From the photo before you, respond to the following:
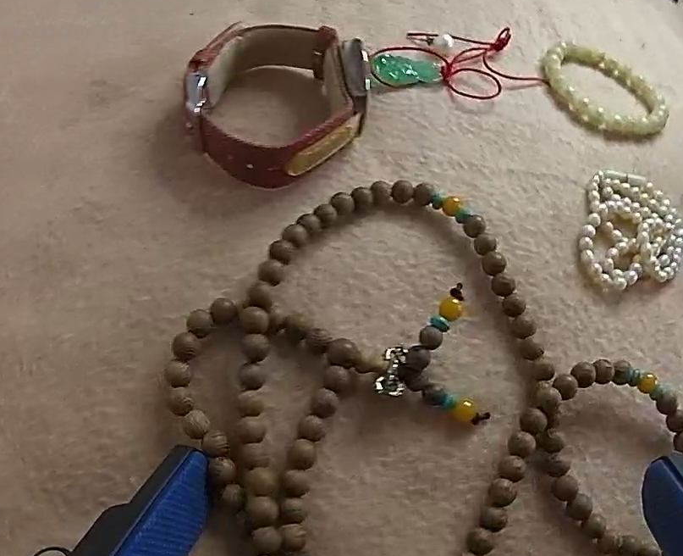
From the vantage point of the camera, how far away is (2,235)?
13.2 centimetres

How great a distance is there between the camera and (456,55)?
19.3cm

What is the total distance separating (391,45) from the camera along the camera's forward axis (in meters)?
0.191

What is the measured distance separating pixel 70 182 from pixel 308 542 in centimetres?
12.1

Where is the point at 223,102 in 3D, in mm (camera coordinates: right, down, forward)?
(-40, -58, 164)

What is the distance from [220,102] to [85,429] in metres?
0.108

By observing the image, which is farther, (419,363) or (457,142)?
(457,142)

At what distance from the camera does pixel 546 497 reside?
0.114m

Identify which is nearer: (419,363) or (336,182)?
(419,363)

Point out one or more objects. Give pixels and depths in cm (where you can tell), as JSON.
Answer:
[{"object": "red-strapped watch", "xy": [277, 111], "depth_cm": 16.5}, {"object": "long brown wooden bead necklace", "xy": [336, 433]}, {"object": "pearl strand", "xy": [632, 230]}, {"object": "pale green bead bracelet", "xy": [607, 90]}]

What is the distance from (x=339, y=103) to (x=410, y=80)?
42mm

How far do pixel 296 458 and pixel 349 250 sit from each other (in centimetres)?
5.7

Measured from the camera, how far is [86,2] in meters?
0.190

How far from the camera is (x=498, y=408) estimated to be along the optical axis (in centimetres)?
12.4

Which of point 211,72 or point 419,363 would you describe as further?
point 211,72

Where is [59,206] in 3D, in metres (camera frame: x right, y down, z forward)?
(-0.085, -0.022, 0.139)

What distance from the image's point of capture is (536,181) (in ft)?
0.535

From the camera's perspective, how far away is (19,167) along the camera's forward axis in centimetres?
14.3
